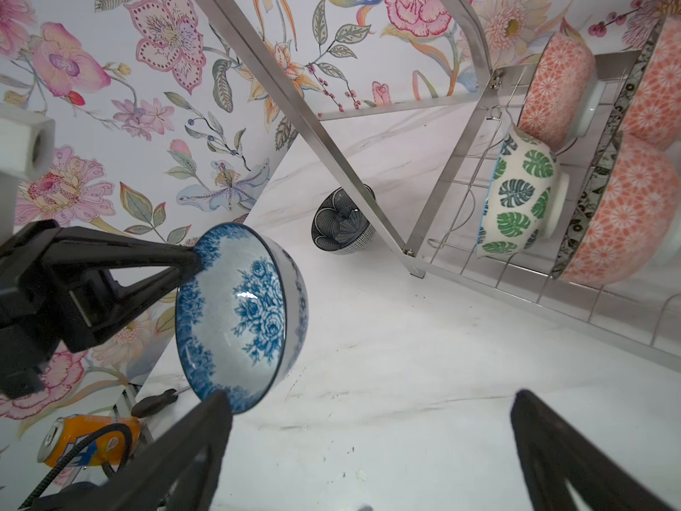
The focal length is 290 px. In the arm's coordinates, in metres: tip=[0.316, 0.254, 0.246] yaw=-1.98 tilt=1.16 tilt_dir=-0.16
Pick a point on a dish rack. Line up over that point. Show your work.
Dish rack: at (647, 325)
Where the gripper would land: (495, 446)
Gap right in the image: about 0.144 m
Gap up in the image: about 0.078 m
Image right, in the arm's axes = (cos(yaw), sin(yaw)) = (cos(-1.98), sin(-1.98)) = (-0.398, -0.917)
Image up, in the arm's axes = (-sin(yaw), cos(yaw)) = (0.917, -0.398)
Move = gap right * image right + gap up * image up = 0.144 * (-0.398, -0.917) + 0.078 * (0.917, -0.398) = (0.014, -0.163) m
New position = tip + move = (0.316, 0.254) + (0.014, -0.163) = (0.330, 0.091) m
Distance to move = sqrt(0.014^2 + (-0.163)^2) = 0.164 m
Lined up already (within 0.02 m)? 0.164 >= 0.02, so no
